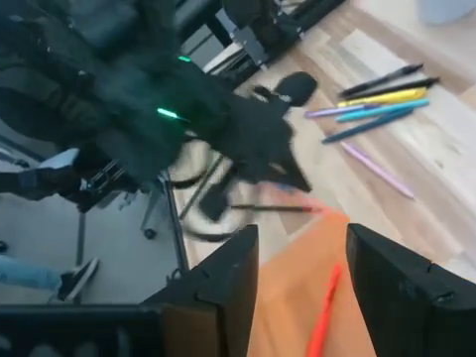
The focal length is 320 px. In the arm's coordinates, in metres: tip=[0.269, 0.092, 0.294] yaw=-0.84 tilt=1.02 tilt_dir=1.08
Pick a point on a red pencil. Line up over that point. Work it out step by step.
Red pencil: at (317, 337)
Where the gripper would land: (425, 337)
Gap right in the picture ≈ -0.121 m
Gap up in the picture ≈ 0.007 m
Picture right, in the arm's axes = (cos(yaw), sin(yaw)) = (cos(-0.84), sin(-0.84)) = (0.667, -0.745)
Picture up, in the arm's axes = (-sin(yaw), cos(yaw)) = (0.745, 0.667)
Move = gap right * picture right + gap up * picture up = -0.121 * (0.667, -0.745) + 0.007 * (0.745, 0.667) = (-0.075, 0.095) m
Goal = tip + move = (0.269, 0.092) + (-0.075, 0.095) = (0.194, 0.187) m
Length of the move = sqrt((-0.075)^2 + 0.095^2) = 0.121 m
Lined up to begin with (within 0.02 m)? 0.121 >= 0.02, so no
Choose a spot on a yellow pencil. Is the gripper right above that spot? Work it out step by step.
Yellow pencil: at (411, 94)
Where the gripper would land: (425, 337)
Gap right in the picture ≈ 0.059 m (measured parallel to the ground, though from here the point appears left of the landing spot)
Gap up in the picture ≈ 0.327 m
Picture right, in the arm's axes = (cos(yaw), sin(yaw)) = (cos(-0.84), sin(-0.84)) = (0.667, -0.745)
Picture up, in the arm's axes = (-sin(yaw), cos(yaw)) = (0.745, 0.667)
Move = gap right * picture right + gap up * picture up = 0.059 * (0.667, -0.745) + 0.327 * (0.745, 0.667) = (0.283, 0.174) m
Goal = tip + move = (0.269, 0.092) + (0.283, 0.174) = (0.552, 0.266) m
Length of the move = sqrt(0.283^2 + 0.174^2) = 0.332 m
Lined up (within 0.02 m)? 0.332 >= 0.02, so no
